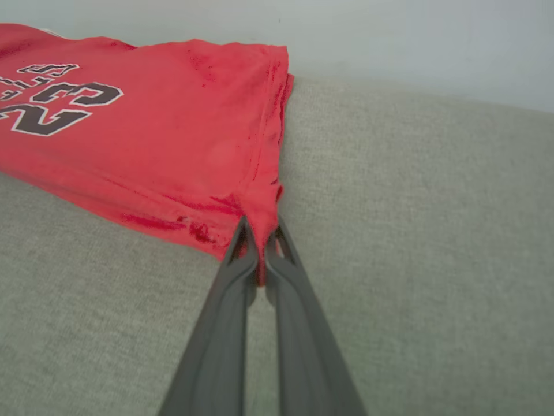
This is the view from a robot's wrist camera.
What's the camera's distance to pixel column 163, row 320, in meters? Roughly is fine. 0.15
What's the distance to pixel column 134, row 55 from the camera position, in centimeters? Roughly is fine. 28
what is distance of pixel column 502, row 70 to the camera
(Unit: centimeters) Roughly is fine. 37
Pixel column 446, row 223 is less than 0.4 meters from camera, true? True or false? True.
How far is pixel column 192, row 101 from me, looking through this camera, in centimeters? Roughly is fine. 23
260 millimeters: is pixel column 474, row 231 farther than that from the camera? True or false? False.
